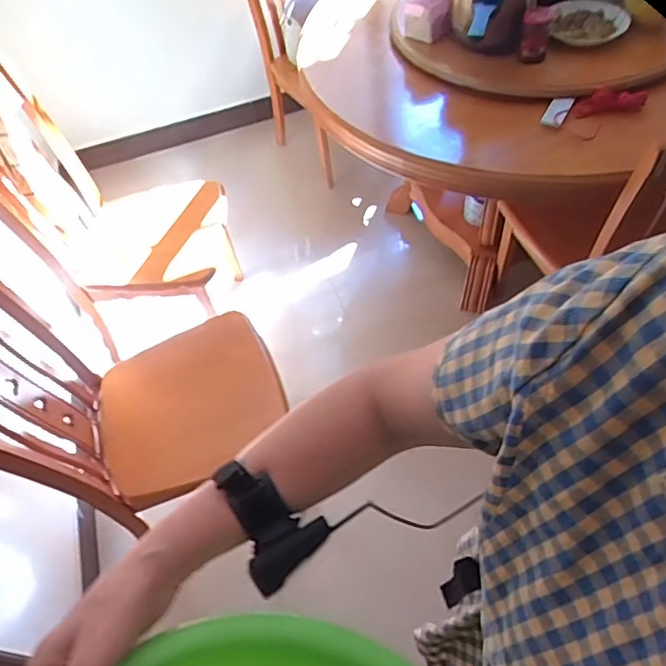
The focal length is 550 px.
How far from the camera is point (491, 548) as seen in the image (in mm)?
341

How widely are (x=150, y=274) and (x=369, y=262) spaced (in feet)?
2.674

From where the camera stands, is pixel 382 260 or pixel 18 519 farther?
pixel 382 260

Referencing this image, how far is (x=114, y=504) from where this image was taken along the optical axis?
1.090 metres

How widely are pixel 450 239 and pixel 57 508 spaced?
1.287m

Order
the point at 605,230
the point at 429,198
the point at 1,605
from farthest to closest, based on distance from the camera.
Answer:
the point at 429,198 > the point at 605,230 > the point at 1,605

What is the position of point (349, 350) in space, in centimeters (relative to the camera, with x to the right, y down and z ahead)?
(5.3, 5.8, 181.0)

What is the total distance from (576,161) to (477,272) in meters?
0.575

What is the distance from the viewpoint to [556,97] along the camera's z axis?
113.1 centimetres

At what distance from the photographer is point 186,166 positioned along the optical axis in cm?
219.2

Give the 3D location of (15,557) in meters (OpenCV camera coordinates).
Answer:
(-0.617, 0.435, 1.073)

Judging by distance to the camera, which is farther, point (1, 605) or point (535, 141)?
point (535, 141)

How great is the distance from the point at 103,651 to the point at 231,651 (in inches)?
3.49

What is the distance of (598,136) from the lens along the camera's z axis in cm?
106.9

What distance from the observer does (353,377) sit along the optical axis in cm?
43.7

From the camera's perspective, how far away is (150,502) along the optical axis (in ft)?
3.728

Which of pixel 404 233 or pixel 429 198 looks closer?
pixel 429 198

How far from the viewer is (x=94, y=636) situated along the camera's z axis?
1.219 ft

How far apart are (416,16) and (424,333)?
91.5 centimetres

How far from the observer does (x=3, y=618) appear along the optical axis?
97.4 centimetres

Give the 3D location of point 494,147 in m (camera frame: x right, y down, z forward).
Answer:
(0.365, -0.419, 1.244)

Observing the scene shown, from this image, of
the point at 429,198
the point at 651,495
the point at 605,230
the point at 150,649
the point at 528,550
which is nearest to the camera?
the point at 651,495

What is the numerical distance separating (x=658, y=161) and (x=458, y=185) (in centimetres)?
35.1
